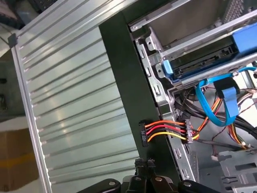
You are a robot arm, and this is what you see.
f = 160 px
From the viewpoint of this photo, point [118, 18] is 18.3 centimetres away.
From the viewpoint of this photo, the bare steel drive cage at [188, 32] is 30.5 centimetres away.
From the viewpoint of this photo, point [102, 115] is 38.3 centimetres away.
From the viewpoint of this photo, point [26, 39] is 47.3 centimetres away.
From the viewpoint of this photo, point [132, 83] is 17.9 centimetres away.
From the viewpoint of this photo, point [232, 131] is 23.3 centimetres away.
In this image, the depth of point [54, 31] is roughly 43.6 centimetres.
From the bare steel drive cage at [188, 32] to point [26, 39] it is 45.8 centimetres.
